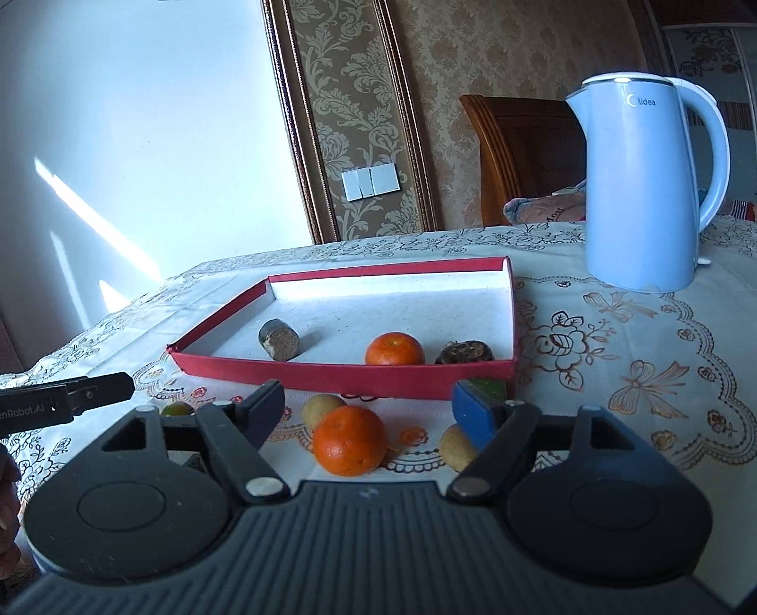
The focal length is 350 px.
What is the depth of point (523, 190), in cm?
114.2
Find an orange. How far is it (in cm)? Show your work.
Location: (350, 441)
Edge pixels: (312, 441), (388, 441)
Apparent size = 388 − 312 = 76 px
Actual size ≈ 4.2 cm
Distance from the camera = focal length × actual size / apparent size = 350 × 4.2 / 76 = 19.3 cm
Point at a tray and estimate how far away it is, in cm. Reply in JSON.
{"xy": [458, 300], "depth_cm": 36.1}
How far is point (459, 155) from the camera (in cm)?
118.3
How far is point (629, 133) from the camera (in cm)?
25.2
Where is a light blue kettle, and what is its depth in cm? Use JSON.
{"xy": [645, 216], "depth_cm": 27.2}
